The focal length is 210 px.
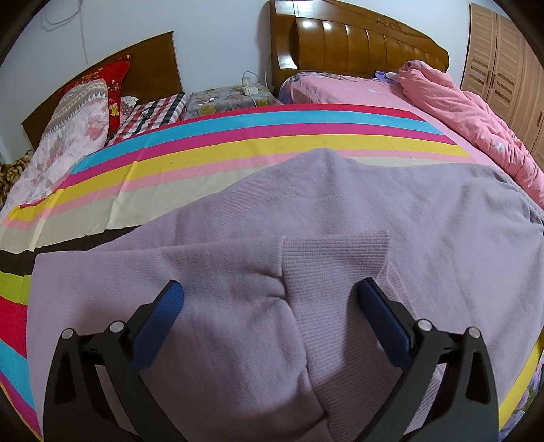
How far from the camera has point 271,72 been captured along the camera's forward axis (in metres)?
1.14

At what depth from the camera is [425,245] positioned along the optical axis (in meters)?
0.15

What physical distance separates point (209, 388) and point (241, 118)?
1.151ft

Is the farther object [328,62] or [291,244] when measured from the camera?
[328,62]

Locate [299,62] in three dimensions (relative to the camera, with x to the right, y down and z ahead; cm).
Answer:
(16.9, -98.0, 98.5)

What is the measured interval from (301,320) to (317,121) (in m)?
0.30

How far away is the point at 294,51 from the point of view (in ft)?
3.14

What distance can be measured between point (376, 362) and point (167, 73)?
150.2 centimetres

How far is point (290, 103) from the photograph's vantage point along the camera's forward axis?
0.98 meters

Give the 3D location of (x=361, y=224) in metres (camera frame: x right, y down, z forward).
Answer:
(0.071, 0.000, 0.154)

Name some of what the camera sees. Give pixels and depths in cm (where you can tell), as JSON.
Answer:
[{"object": "brown wooden headboard", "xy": [350, 48]}, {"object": "floral pillow", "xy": [68, 136]}, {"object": "crumpled pink quilt", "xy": [469, 116]}, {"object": "multicoloured striped blanket", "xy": [238, 139], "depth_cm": 26.5}]

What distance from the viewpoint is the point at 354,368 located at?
0.280ft

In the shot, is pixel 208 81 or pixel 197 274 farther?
pixel 208 81

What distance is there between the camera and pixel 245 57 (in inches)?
40.47

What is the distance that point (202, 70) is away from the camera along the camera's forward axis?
1.02 meters

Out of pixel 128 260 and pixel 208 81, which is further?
pixel 208 81

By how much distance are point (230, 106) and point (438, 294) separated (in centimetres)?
109.3

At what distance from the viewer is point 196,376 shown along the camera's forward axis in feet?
0.28
